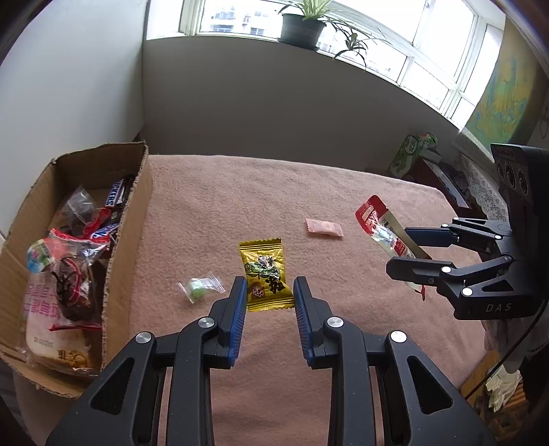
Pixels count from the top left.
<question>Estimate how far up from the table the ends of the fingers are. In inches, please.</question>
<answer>2.5</answer>
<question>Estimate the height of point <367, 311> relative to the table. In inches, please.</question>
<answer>0.0</answer>
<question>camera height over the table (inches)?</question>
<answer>7.2</answer>
